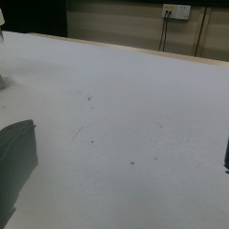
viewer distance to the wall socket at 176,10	53 inches
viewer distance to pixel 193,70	14 inches
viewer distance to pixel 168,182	6 inches
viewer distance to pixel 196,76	13 inches
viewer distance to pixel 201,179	7 inches
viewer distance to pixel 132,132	9 inches
